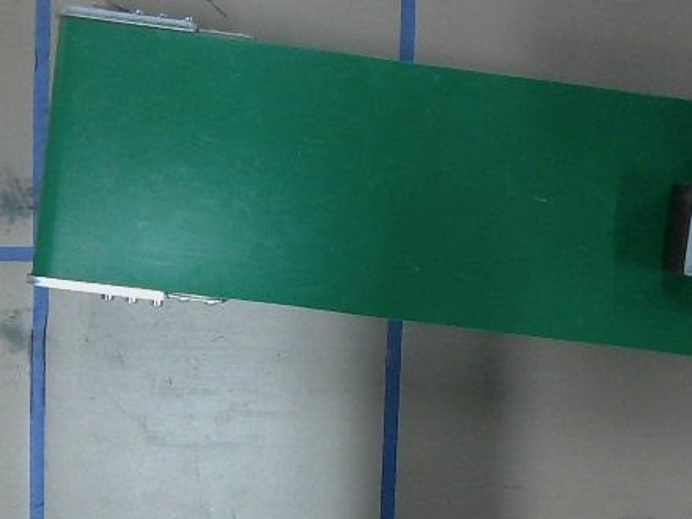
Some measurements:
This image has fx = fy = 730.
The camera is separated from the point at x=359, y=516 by 50.0 centimetres.
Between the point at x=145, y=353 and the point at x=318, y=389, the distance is 12.0 centimetres.
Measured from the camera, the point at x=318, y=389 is 49.6 centimetres away.
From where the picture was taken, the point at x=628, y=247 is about 43.7 centimetres away.
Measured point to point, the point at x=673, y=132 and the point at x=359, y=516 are 32.0 centimetres apart.
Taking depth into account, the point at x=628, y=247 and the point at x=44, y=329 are 38.0 centimetres apart.
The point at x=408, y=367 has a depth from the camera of 49.8 centimetres.
